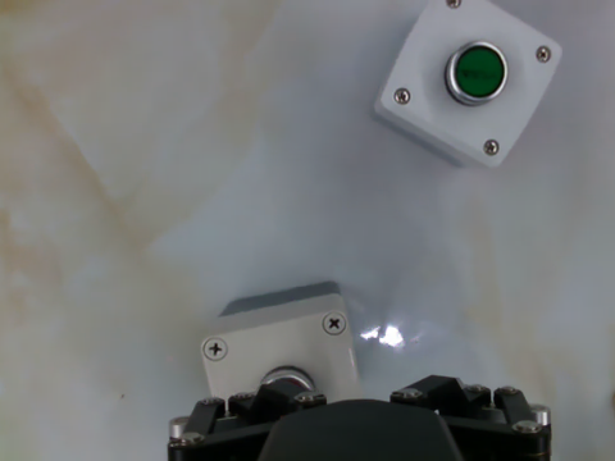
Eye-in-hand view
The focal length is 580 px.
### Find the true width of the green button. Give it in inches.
1.0

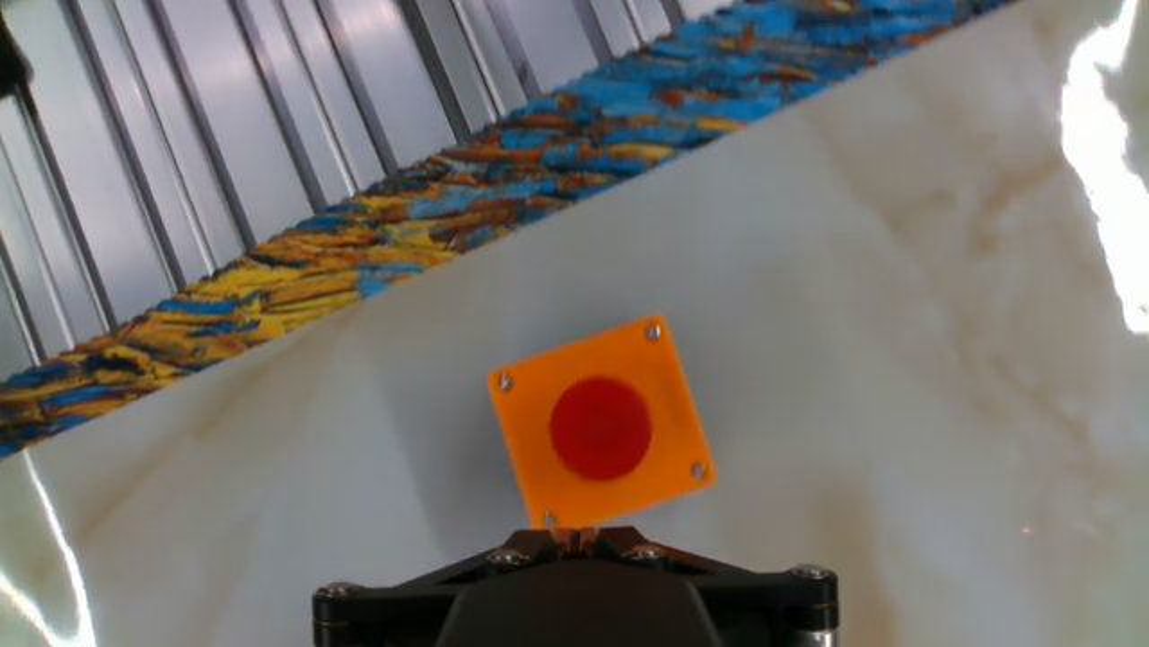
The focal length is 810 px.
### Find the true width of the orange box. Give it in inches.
3.1

